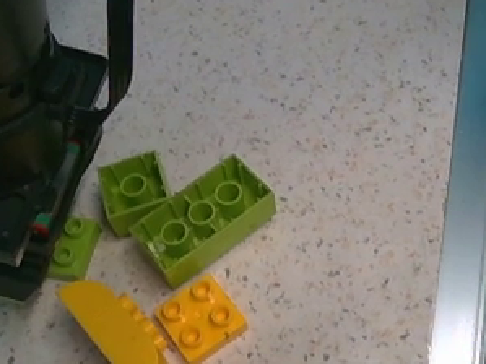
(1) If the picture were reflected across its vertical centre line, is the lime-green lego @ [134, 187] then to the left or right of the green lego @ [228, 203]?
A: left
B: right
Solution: B
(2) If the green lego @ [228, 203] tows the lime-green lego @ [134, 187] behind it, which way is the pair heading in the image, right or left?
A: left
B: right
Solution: B
